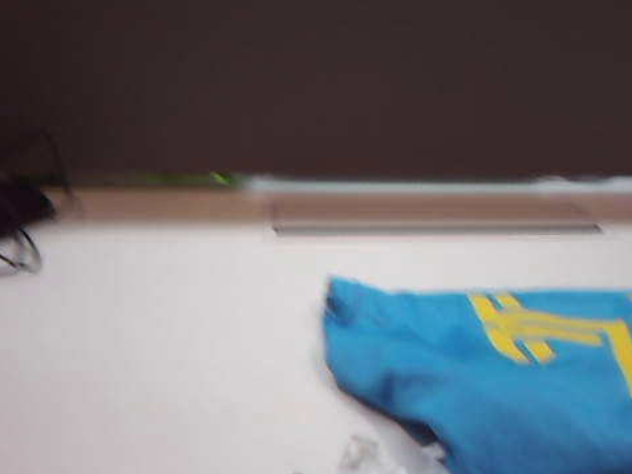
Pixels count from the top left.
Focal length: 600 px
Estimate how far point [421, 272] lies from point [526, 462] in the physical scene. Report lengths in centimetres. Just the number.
27.8

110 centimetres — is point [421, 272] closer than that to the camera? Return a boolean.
true

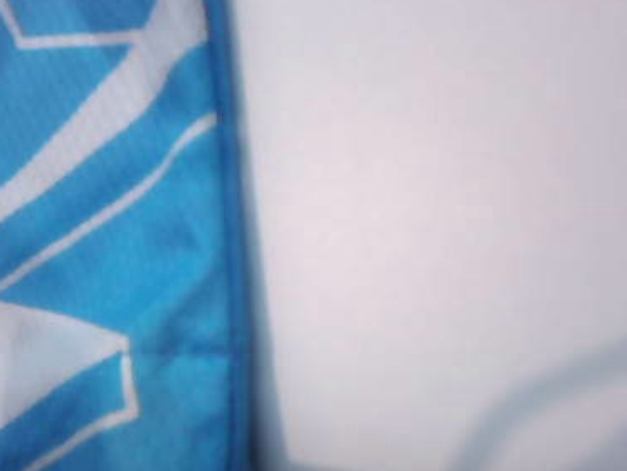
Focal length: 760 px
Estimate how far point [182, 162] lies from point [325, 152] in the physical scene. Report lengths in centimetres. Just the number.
2.5

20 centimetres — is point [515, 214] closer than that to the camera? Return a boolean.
true

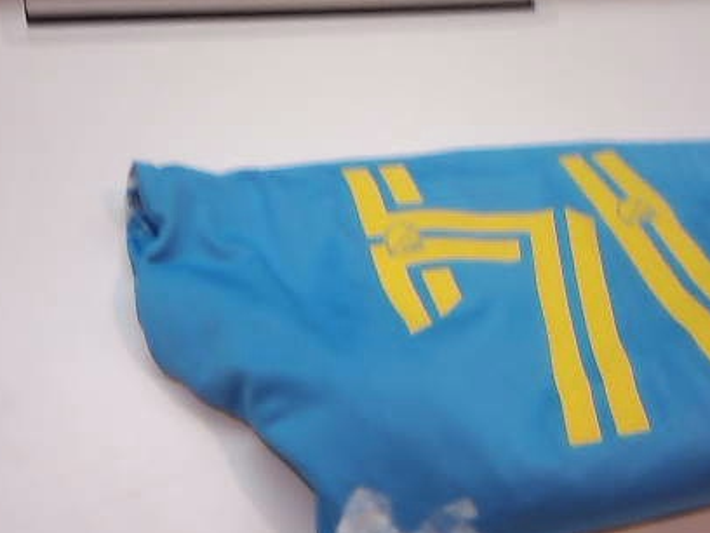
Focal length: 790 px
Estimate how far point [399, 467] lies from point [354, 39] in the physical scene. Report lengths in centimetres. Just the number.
34.1

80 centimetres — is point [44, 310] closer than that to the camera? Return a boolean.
true

